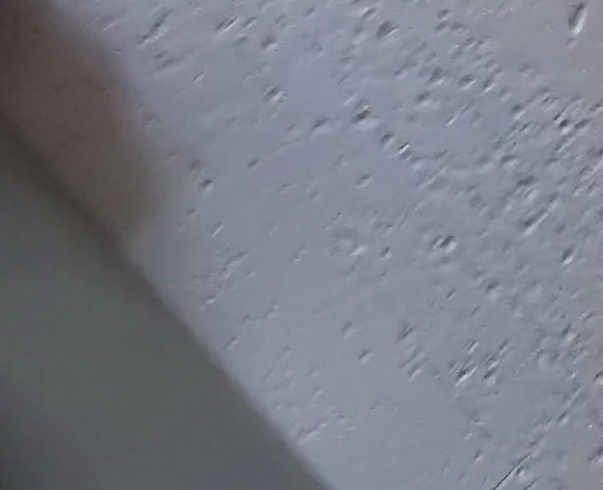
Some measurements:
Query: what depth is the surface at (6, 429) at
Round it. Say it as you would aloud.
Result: sixty centimetres
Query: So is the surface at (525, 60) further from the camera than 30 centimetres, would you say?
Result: yes
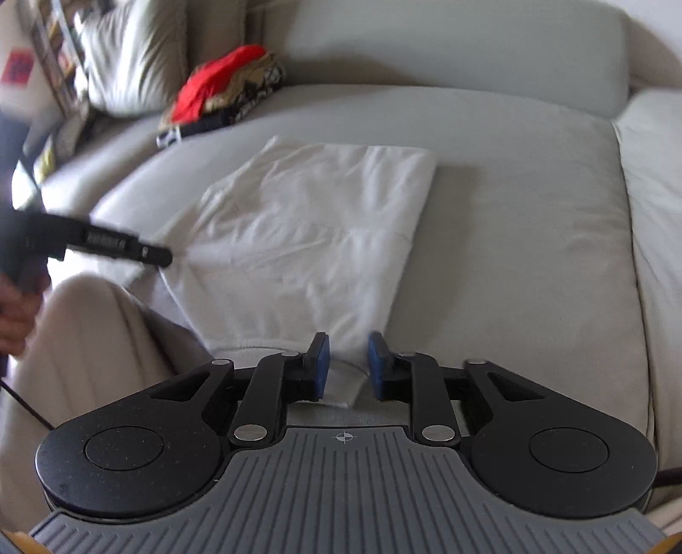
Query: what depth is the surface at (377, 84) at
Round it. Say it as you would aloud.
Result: fifty-seven centimetres
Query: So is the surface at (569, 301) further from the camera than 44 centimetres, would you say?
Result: no
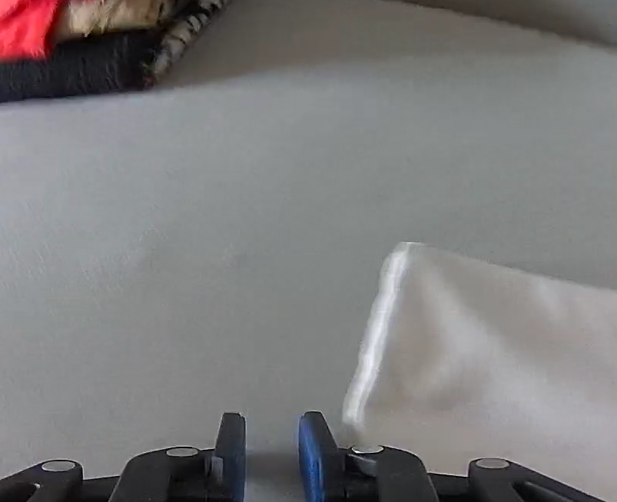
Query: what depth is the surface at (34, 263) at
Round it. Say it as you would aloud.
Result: twenty-three centimetres
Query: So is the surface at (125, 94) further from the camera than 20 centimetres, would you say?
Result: yes
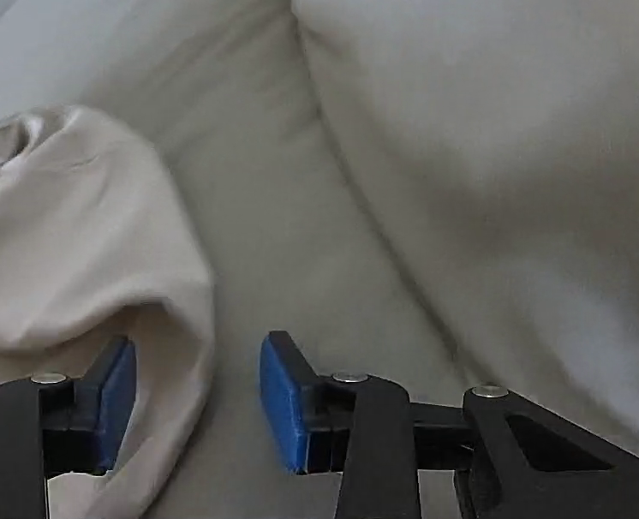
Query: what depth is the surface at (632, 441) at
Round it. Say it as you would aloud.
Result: fourteen centimetres
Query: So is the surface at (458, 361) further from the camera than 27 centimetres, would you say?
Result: no
